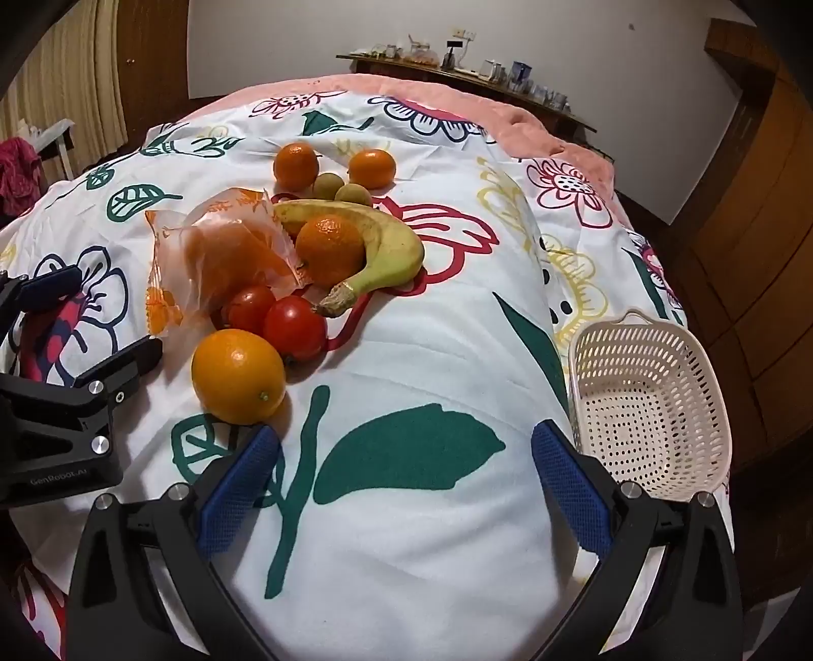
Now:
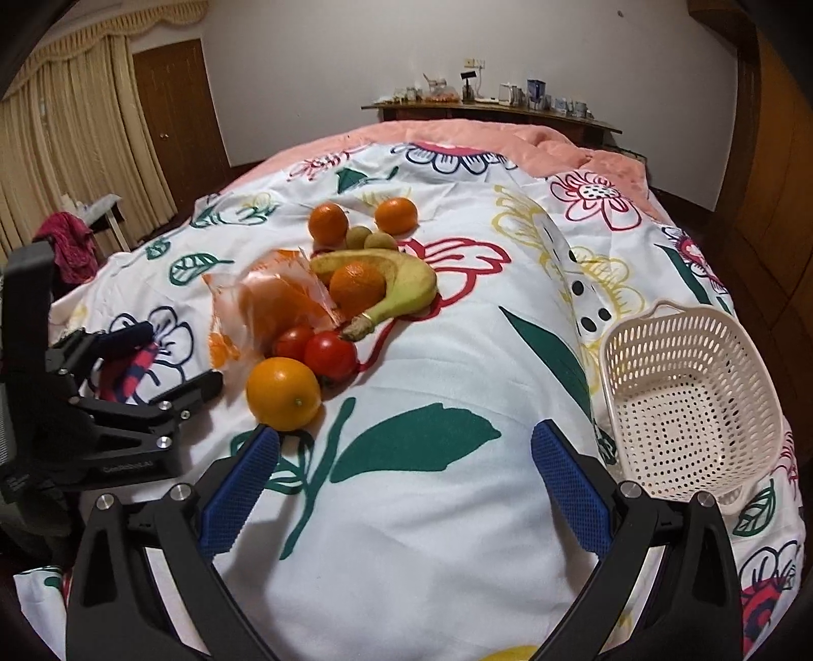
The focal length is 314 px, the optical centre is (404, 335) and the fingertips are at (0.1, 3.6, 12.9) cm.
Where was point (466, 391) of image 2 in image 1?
[464, 390]
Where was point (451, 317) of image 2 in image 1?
[442, 297]
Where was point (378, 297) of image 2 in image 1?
[355, 260]
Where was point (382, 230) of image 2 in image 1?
[356, 182]
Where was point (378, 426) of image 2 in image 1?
[364, 427]
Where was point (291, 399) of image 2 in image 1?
[255, 392]
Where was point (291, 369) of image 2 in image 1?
[252, 348]
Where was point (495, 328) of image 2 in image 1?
[490, 317]
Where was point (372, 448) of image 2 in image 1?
[362, 458]
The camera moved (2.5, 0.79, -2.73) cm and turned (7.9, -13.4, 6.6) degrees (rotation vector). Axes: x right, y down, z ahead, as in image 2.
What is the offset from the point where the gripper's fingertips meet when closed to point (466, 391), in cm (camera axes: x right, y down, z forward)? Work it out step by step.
Match in image 1: (464, 390)
Lens distortion: small
Corrected for the turn = (464, 390) rotated by (-7.9, 13.4, -6.6) degrees = (558, 430)
Disparity in x = 558 - 466 = 92 px
Pixels from centre = 558 - 404 = 154 px
Depth = (focal length * move right - pixels from centre * move ahead) / disparity = (314 * 2.5 - 154 * (-2.73)) / 92 = (785 - (-420.42)) / 92 = 1205.42 / 92 = 13.1 cm
Right of the camera ~ 2.7 cm
Down from the camera ~ 2.4 cm
From the fingertips = (right, down, depth) - fingertips = (2.7, 2.4, 13.1) - (0.1, 3.6, 12.9) = (2.6, -1.2, 0.2) cm
Between the fingers? maybe
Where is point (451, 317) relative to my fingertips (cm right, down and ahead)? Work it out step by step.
Match in image 1: (442, 297)
Lens distortion: small
Corrected for the turn = (442, 297) rotated by (-7.9, 13.4, -6.6) degrees = (517, 331)
Disparity in x = 517 - 451 = 66 px
Pixels from centre = 517 - 404 = 113 px
Depth = (focal length * move right - pixels from centre * move ahead) / disparity = (314 * 2.5 - 113 * (-2.73)) / 66 = (785 - (-308.49)) / 66 = 1093.49 / 66 = 16.6 cm
Right of the camera = (x - centre x) * depth / focal length = (451 - 404) * 16.6 / 314 = 2.5 cm
Down from the camera = (y - centre y) * depth / focal length = (317 - 335) * 16.6 / 314 = -1.0 cm
From the fingertips = (right, down, depth) - fingertips = (2.5, -1.0, 16.6) - (0.1, 3.6, 12.9) = (2.4, -4.6, 3.7) cm
Between the fingers? no
